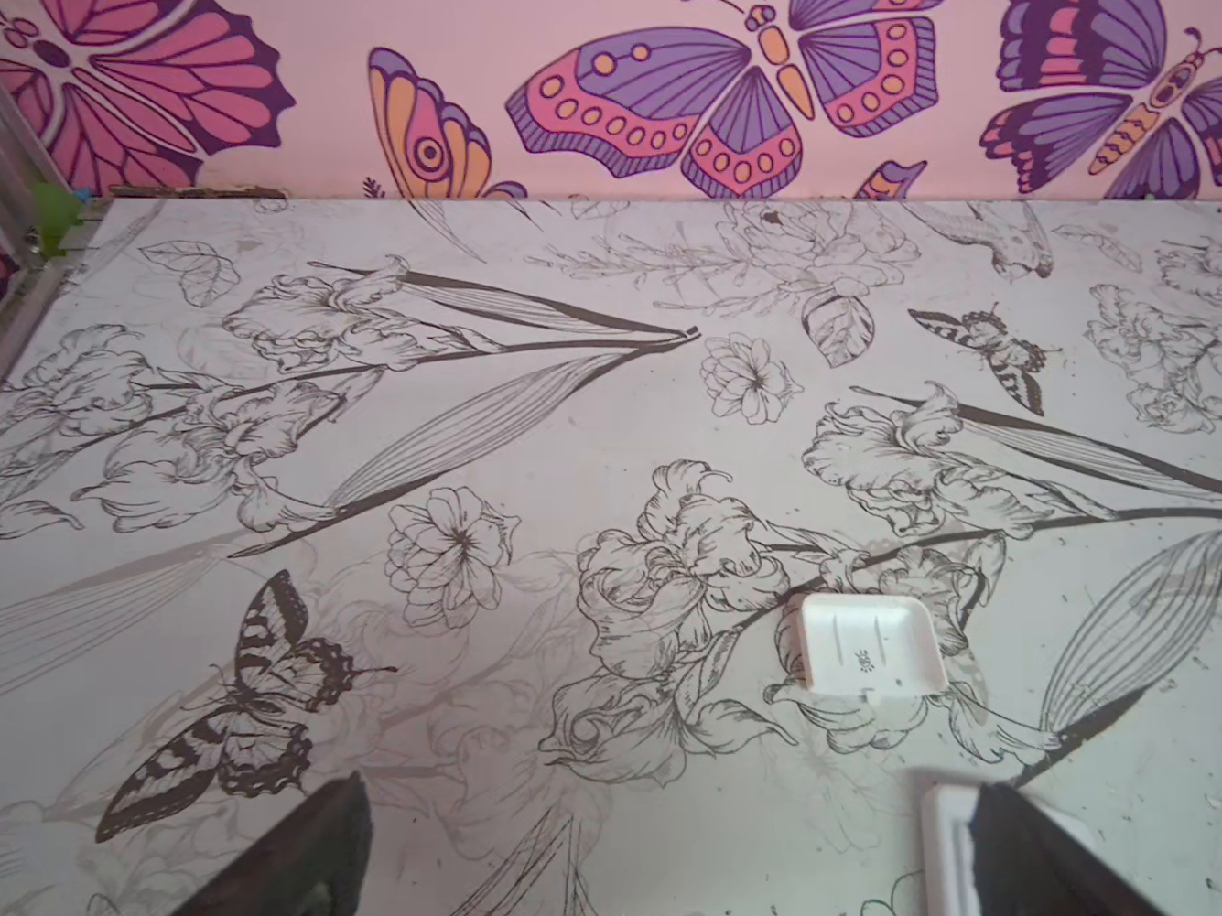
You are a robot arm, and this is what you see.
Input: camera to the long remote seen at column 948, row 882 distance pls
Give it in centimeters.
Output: 19.4 centimeters.
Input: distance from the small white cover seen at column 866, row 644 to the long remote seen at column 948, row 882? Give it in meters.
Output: 0.081 meters.
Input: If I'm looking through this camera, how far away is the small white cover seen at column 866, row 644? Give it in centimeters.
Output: 25.3 centimeters.
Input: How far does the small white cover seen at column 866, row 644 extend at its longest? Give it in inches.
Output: 2.4 inches.
